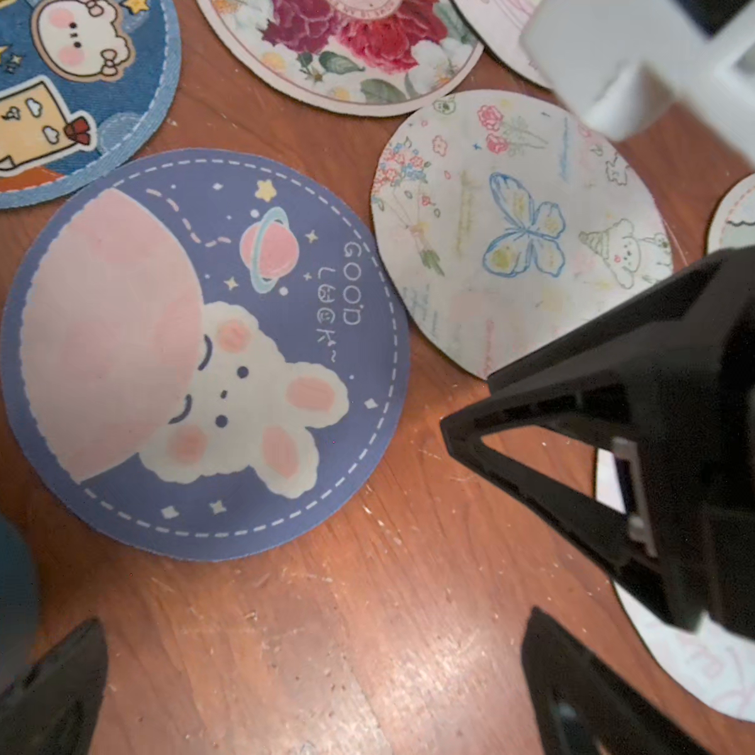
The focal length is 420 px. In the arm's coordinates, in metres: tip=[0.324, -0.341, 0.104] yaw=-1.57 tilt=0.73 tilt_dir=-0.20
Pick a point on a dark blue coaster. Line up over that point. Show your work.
Dark blue coaster: at (204, 328)
Going straight down, the gripper lands at: (282, 567)
Gap right in the picture ≈ -0.038 m
Gap up in the picture ≈ 0.097 m
Picture right, in the arm's axes = (cos(yaw), sin(yaw)) = (cos(-1.57), sin(-1.57)) = (0.001, -1.000)
Picture up, in the arm's axes = (-sin(yaw), cos(yaw)) = (1.000, 0.001)
Move = gap right · picture right + gap up · picture up = -0.038 · (0.001, -1.000) + 0.097 · (1.000, 0.001) = (0.097, 0.038) m
Target = tip + move = (0.324, -0.341) + (0.097, 0.038) = (0.421, -0.303) m
Length of the move = √(0.097² + 0.038²) = 0.104 m
Lined up before the move (within 0.02 m)? 0.104 ≥ 0.02, so no
